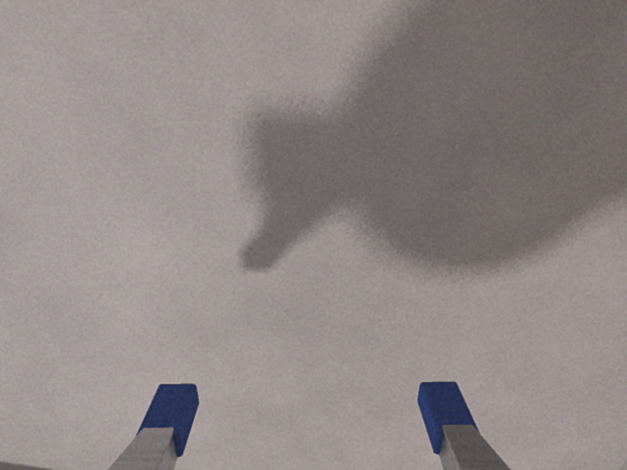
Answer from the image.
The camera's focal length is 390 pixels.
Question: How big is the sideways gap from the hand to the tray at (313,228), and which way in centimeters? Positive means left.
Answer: -0.2

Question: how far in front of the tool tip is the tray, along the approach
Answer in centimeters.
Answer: 3.8

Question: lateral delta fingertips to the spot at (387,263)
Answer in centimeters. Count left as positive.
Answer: -2.5

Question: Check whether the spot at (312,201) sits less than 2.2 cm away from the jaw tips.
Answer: No

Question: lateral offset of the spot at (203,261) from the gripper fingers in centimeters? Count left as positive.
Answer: 3.3

